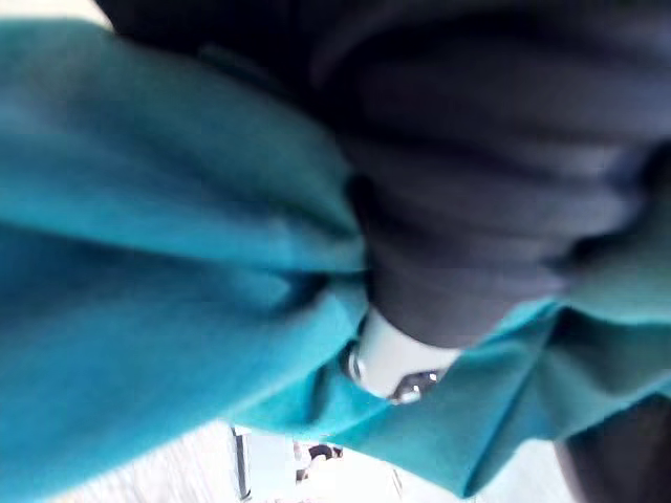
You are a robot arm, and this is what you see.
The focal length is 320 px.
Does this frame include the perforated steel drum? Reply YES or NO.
NO

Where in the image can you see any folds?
[158, 263]

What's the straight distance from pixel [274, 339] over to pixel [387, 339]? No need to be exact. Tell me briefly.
The distance separating pixel [274, 339] and pixel [387, 339] is roughly 3 cm.

